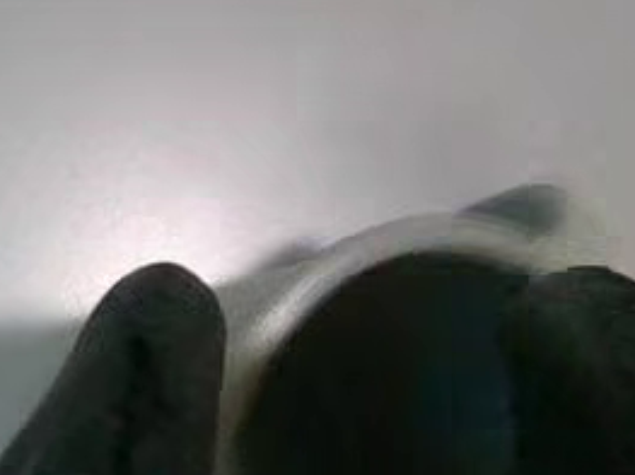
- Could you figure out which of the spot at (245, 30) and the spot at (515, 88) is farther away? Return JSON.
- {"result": "spot at (515, 88)"}
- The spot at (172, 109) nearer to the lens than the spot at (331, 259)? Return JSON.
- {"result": false}
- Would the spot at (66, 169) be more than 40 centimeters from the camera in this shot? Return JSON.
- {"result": false}
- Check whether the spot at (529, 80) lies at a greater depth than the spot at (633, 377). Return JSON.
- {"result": true}
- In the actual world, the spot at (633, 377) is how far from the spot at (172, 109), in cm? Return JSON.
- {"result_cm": 13.4}
